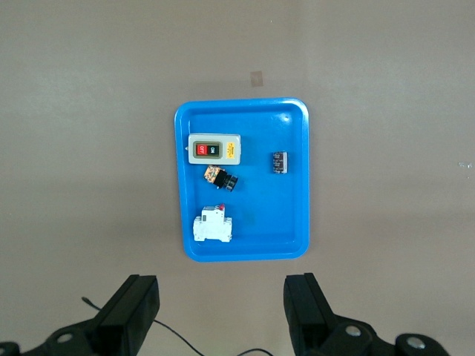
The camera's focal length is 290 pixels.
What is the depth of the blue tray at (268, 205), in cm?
60.2
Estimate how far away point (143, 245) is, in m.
0.64
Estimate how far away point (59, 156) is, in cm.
60.7
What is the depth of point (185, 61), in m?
0.57
